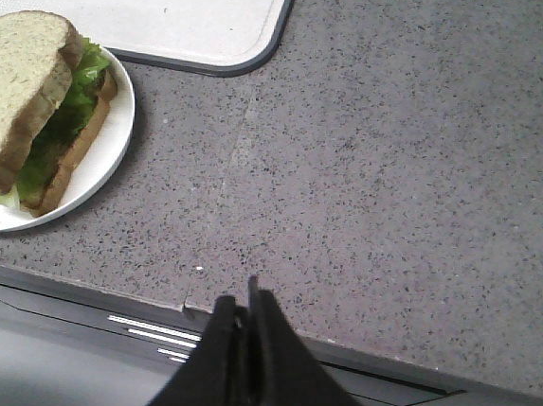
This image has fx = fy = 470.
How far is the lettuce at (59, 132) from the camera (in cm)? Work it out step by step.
Real size ≈ 12.9 cm
Edge pixels: (25, 204), (100, 50)
Apparent size = sqrt((100 - 25)^2 + (204 - 50)^2) = 171 px
Depth = focal length * real size / apparent size = 470 * 12.9 / 171 = 35.5 cm
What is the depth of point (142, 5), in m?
0.427
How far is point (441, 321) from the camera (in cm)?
28.6
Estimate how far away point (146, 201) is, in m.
0.342
